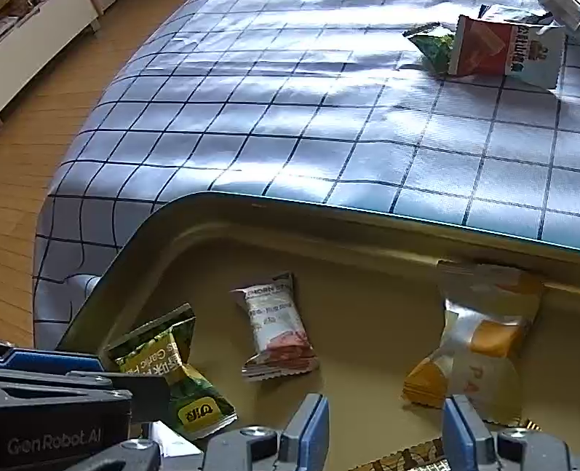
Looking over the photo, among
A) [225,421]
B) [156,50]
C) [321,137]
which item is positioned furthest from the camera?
[156,50]

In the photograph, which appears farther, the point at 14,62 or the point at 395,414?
the point at 14,62

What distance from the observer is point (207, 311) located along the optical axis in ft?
0.97

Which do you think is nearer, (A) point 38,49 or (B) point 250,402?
(B) point 250,402

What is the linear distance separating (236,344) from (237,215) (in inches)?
3.03

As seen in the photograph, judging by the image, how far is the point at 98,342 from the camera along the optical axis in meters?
0.29

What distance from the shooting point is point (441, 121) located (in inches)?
13.33

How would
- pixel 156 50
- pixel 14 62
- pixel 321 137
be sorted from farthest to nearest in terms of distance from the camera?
pixel 14 62 > pixel 156 50 > pixel 321 137

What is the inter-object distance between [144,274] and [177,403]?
3.88 inches

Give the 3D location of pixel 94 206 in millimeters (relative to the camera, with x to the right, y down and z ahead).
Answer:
(-153, -24, 404)

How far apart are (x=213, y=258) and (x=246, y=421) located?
0.10m

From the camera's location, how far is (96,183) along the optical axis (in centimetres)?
41.3

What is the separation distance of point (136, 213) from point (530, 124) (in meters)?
0.27

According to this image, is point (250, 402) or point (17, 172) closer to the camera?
point (250, 402)

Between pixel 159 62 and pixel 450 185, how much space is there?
1.081 ft

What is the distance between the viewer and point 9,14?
206.9 centimetres

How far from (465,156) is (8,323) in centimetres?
131.7

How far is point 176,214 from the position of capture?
0.32 metres

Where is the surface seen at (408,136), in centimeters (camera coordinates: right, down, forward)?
(7.4, -6.4, 33.8)

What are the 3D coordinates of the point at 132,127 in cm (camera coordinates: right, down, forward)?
(-13.6, -9.2, 44.7)

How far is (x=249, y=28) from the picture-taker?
0.50 meters

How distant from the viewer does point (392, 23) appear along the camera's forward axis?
434 mm

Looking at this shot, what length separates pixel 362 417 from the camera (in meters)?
0.23
